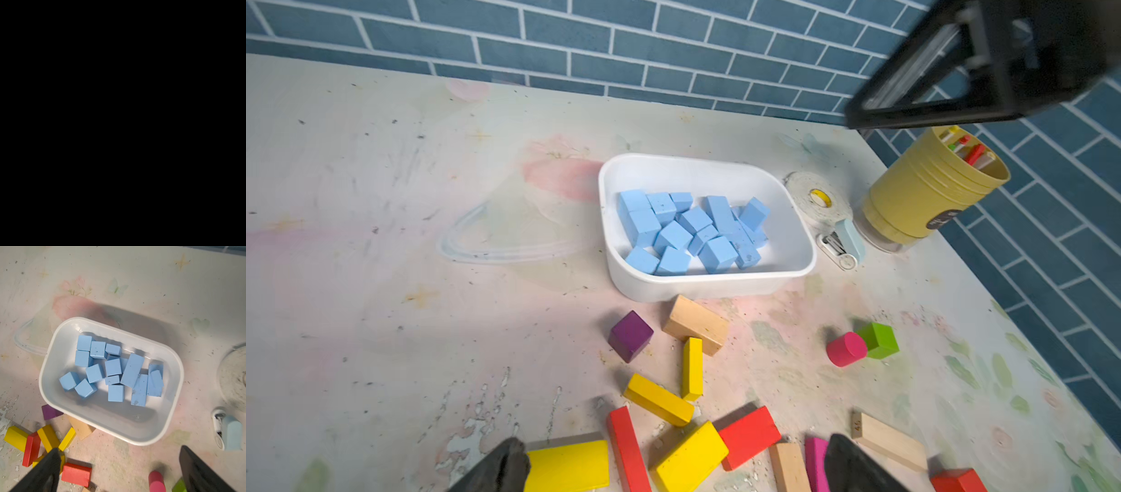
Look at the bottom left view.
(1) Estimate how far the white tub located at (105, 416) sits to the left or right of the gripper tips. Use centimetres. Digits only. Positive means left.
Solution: +2.5
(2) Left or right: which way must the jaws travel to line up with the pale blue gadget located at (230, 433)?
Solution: right
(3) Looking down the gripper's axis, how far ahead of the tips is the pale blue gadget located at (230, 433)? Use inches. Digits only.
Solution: 4.1
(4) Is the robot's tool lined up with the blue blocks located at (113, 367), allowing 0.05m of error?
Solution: Yep
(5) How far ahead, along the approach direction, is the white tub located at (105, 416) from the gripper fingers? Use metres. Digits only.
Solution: 0.162
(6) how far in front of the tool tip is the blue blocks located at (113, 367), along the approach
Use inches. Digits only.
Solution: 7.9
